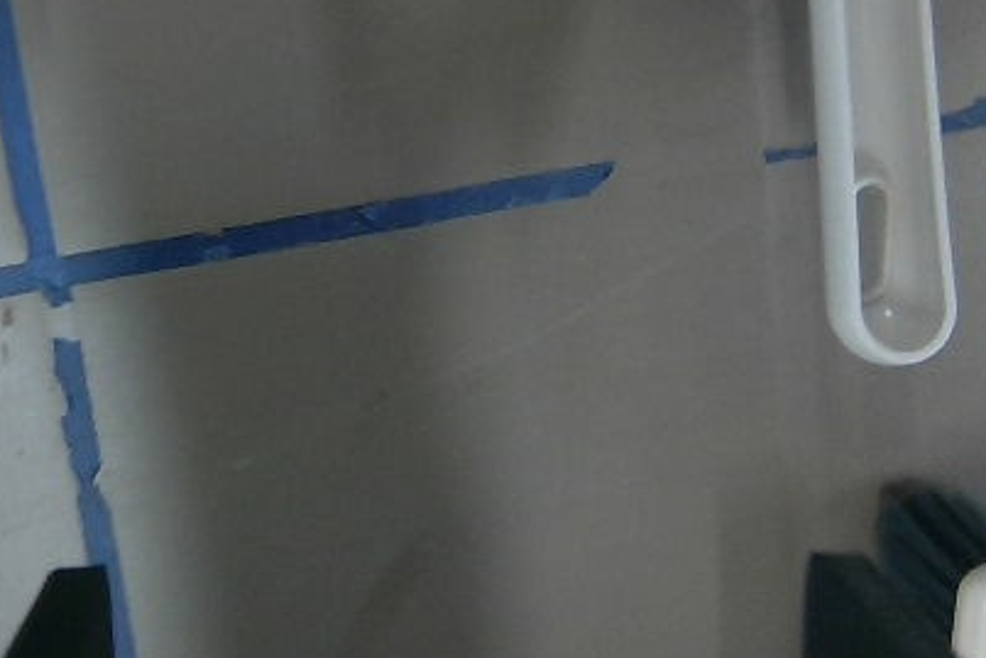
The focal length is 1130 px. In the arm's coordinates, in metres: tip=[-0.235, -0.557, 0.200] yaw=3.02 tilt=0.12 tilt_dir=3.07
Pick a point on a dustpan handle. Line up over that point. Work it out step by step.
Dustpan handle: at (874, 64)
Spot straight below the gripper: (326, 295)
Offset right in the image ~ 0.143 m
Offset up in the image ~ 0.071 m
Image right, in the arm's axes = (cos(yaw), sin(yaw)) = (cos(3.02), sin(3.02)) = (-0.993, 0.121)
Image up, in the arm's axes = (-sin(yaw), cos(yaw)) = (-0.121, -0.993)
Move = offset right * image right + offset up * image up = 0.143 * (-0.993, 0.121) + 0.071 * (-0.121, -0.993) = (-0.151, -0.053) m
Goal = tip + move = (-0.235, -0.557) + (-0.151, -0.053) = (-0.386, -0.610) m
Distance to move = sqrt((-0.151)**2 + (-0.053)**2) = 0.160 m
Lined up before moving (within 0.02 m)? 0.160 >= 0.02, so no
